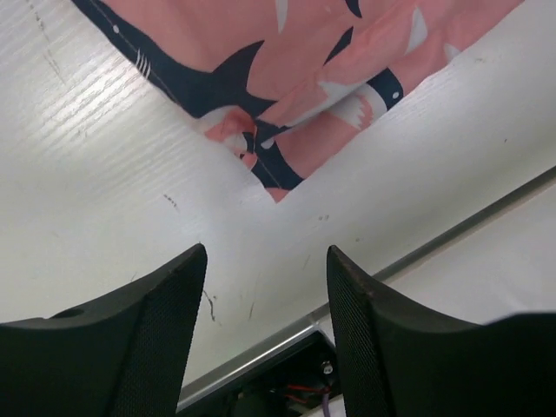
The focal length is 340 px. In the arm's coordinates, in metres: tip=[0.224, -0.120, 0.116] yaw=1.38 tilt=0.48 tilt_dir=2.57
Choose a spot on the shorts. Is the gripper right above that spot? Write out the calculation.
Shorts: at (287, 78)
Where the gripper would land: (242, 171)
Error right in the image ≈ 0.030 m
Error up in the image ≈ 0.063 m
Image right, in the arm's axes = (cos(yaw), sin(yaw)) = (cos(1.38), sin(1.38)) = (0.190, 0.982)
Image up, in the arm's axes = (-sin(yaw), cos(yaw)) = (-0.982, 0.190)
Move = error right × image right + error up × image up = 0.030 × (0.190, 0.982) + 0.063 × (-0.982, 0.190) = (-0.056, 0.041) m
New position = tip + move = (0.224, -0.120) + (-0.056, 0.041) = (0.168, -0.079) m
Distance to move = √((-0.056)² + 0.041²) = 0.069 m
Lined up (within 0.02 m)? 0.069 ≥ 0.02, so no
